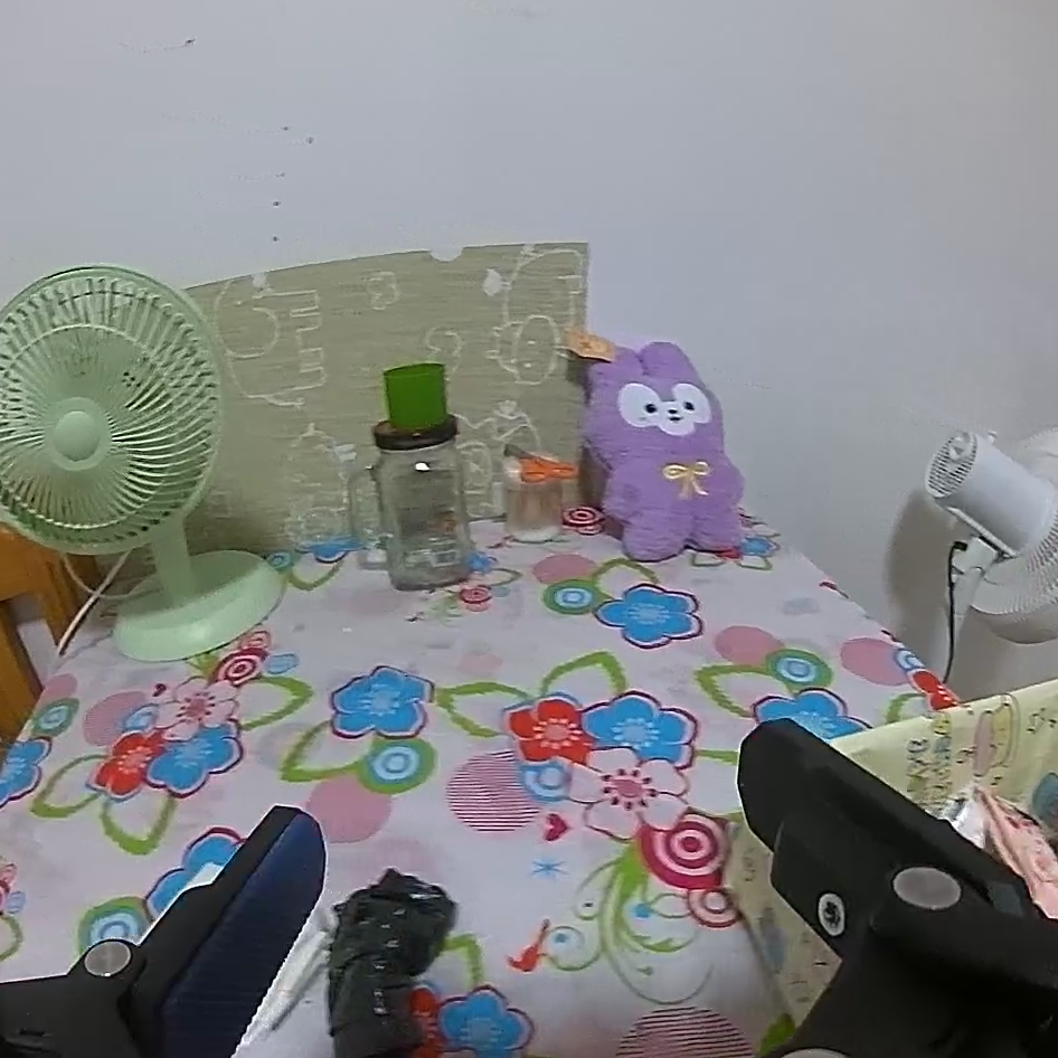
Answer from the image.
Operator: If paper is unrolled rightward across the image from beyond both, which of the green desk fan or the purple plush bunny vanishes under it first?
Robot: the green desk fan
Operator: Want the green desk fan closer to the image centre? Push it from which side, right or left?
Robot: left
Operator: After a top-bottom mirror of this image, would the part of the yellow cartoon-print fabric basket at <1018, 746> sit in the right or left half?
Robot: right
